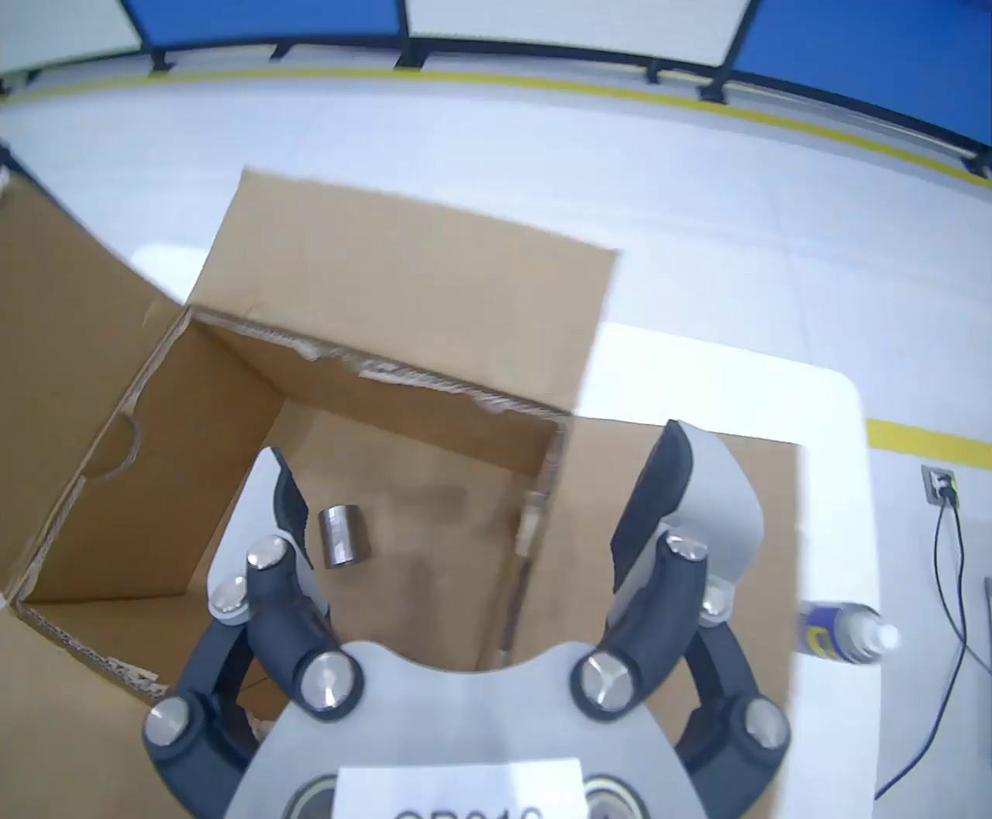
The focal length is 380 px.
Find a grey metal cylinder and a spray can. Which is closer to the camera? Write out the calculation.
Grey metal cylinder: pixel (342, 524), depth ≈ 33.9 cm
Spray can: pixel (845, 632), depth ≈ 25.1 cm
Depths: 25.1 < 33.9
Closer: spray can
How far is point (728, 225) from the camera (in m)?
1.312
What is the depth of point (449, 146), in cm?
143.7
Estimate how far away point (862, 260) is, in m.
1.263
